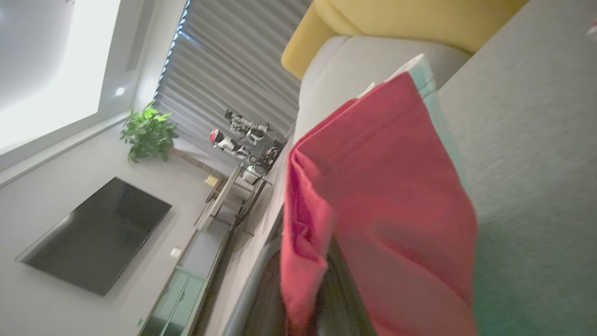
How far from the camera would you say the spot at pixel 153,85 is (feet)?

~11.9 ft

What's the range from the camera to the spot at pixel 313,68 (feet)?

~6.8 ft

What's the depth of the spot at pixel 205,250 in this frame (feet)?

~7.8 ft

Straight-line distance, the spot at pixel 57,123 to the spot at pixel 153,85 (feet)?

~4.9 ft

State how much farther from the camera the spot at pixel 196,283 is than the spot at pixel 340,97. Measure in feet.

~4.5 ft

